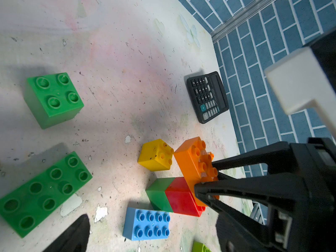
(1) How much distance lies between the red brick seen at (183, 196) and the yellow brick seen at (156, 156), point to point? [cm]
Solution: Roughly 5.6 cm.
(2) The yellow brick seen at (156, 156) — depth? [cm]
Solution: Roughly 18.5 cm.
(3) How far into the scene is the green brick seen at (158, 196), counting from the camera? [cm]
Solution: Roughly 19.0 cm.
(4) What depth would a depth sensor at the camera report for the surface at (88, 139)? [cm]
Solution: Roughly 15.8 cm.
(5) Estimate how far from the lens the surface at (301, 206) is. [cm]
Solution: Roughly 9.4 cm.
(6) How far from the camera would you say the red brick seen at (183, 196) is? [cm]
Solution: Roughly 16.3 cm.
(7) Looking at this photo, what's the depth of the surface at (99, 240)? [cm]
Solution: Roughly 13.9 cm.
